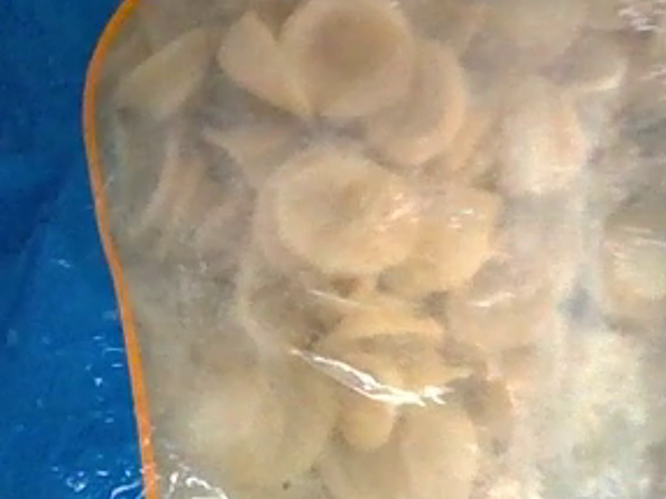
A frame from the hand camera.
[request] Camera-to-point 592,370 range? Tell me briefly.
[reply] Depth: 6.2 inches.
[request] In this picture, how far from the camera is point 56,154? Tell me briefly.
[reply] Looks like 5.3 inches.
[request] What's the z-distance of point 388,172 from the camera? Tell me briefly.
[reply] Somewhere near 5.6 inches.
